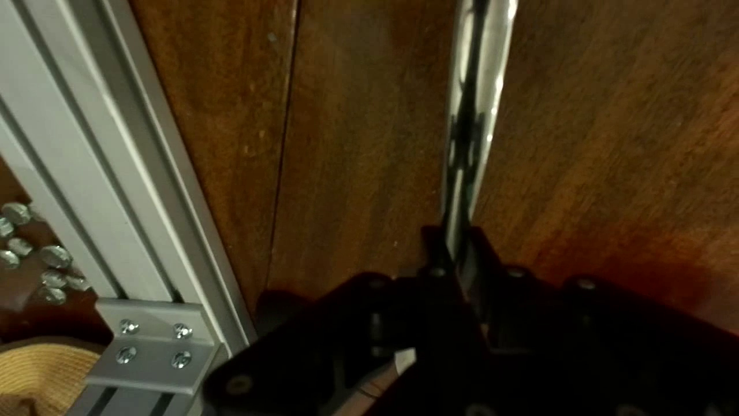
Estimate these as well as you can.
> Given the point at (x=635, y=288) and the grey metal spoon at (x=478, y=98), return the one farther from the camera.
The point at (x=635, y=288) is the more distant one.
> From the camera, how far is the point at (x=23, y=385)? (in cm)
Looks like 36.8 cm.
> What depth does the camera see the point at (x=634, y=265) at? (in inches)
About 10.1 in from the camera.
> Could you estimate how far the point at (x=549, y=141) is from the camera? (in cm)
Maybe 21.7 cm.
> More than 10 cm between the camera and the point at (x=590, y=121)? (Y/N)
Y
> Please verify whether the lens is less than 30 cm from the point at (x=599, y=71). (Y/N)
Y
